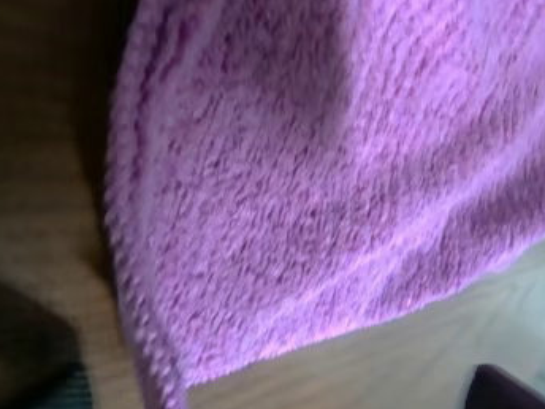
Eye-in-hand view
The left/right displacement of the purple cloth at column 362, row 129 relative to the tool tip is 24 millimeters to the right.
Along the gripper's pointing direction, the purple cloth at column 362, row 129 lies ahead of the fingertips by 57 millimeters.
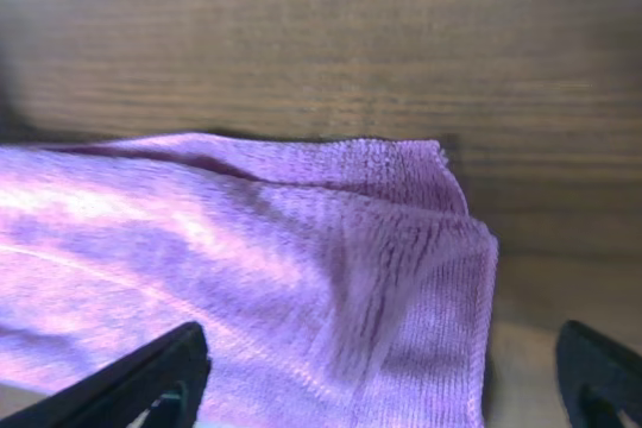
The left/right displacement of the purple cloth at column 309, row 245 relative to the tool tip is 26 millimeters to the left.
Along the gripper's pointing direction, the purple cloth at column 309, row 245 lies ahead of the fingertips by 61 millimeters.
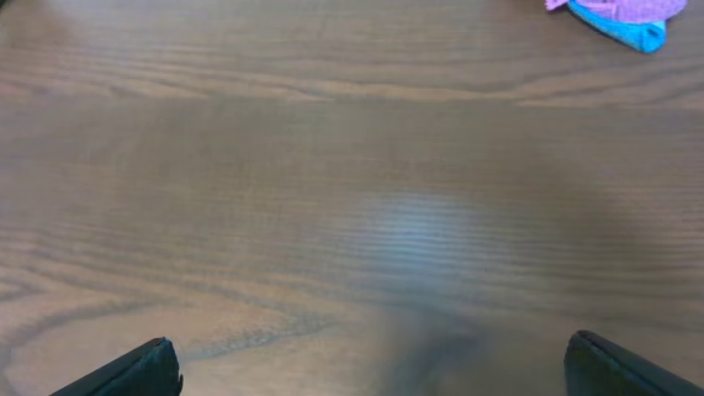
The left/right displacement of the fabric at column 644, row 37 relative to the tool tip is 220 millimeters to the right.
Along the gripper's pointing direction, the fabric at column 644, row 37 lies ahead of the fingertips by 273 millimeters.
